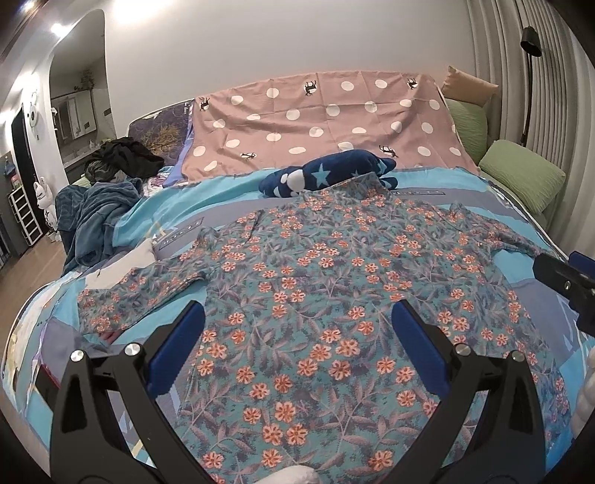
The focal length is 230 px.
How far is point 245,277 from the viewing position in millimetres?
301

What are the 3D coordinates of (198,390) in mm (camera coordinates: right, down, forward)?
(-98, 152, 173)

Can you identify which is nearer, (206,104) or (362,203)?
(362,203)

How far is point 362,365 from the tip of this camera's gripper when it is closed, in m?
0.118

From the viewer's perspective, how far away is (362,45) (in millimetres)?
944

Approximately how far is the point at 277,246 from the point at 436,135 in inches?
42.95

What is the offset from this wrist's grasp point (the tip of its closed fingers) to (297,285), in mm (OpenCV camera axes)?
(1, 26, 150)

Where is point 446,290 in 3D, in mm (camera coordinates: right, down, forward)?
(188, 67, 237)

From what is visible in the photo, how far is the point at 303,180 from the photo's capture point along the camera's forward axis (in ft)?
1.847

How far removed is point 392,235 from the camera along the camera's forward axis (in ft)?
1.161

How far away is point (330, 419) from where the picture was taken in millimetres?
144

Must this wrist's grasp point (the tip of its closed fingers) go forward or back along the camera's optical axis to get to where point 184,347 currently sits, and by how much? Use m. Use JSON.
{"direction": "back", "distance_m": 0.049}

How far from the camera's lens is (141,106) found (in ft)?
3.687

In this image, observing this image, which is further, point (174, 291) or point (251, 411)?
point (174, 291)

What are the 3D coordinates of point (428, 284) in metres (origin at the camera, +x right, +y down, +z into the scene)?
(0.165, 0.059, 0.249)

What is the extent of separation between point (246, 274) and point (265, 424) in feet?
0.650

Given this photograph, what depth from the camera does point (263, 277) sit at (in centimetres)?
29.9

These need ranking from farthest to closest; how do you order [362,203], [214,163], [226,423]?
[214,163] > [362,203] > [226,423]

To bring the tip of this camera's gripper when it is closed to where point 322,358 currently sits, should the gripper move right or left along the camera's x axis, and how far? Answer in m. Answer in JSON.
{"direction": "right", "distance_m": 0.025}

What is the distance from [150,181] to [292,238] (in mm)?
915

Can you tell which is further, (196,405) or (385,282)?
(385,282)

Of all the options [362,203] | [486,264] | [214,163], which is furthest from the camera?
[214,163]

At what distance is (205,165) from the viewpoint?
0.947 metres

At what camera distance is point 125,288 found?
0.333m

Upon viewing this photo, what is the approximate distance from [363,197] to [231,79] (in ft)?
3.782

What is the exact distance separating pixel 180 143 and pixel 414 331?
132.2cm

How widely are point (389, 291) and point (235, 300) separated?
19.2 cm
